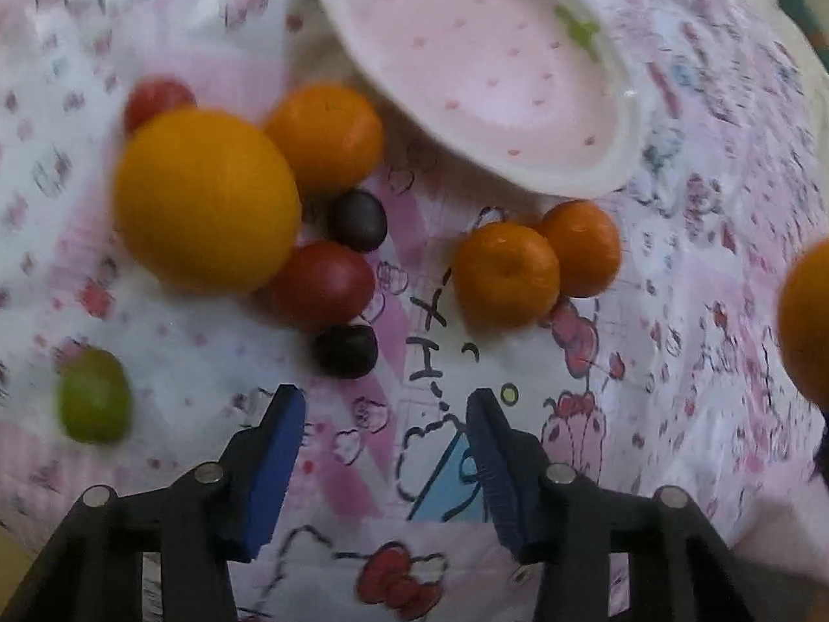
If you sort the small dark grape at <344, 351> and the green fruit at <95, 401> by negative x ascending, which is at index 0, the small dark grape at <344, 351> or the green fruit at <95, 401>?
the small dark grape
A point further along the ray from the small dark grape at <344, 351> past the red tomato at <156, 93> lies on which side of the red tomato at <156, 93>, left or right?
left
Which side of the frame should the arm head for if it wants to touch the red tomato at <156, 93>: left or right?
left
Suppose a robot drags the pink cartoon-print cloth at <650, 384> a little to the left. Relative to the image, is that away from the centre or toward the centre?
toward the centre
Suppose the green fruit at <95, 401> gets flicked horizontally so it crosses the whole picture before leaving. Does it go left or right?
right
